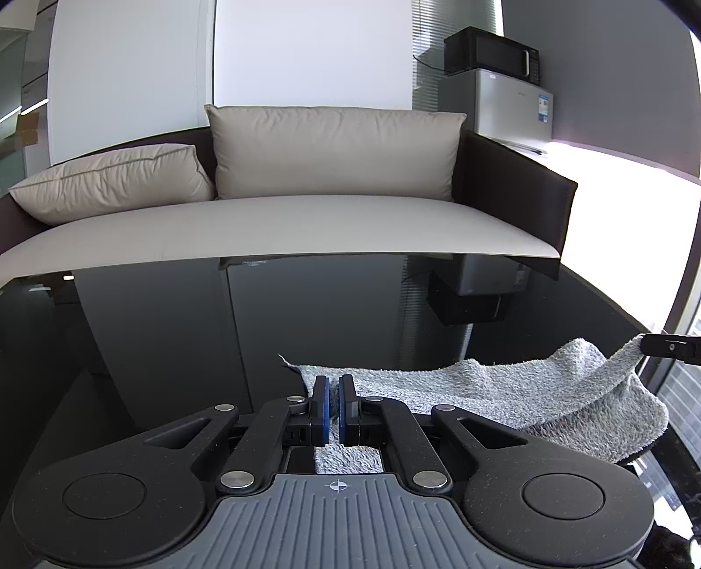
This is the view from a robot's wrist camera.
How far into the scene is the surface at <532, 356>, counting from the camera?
283 mm
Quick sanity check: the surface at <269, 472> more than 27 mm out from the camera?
yes
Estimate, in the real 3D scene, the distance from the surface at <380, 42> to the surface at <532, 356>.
1520 mm
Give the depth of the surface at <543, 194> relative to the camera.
794 mm
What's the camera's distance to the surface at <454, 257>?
504 mm
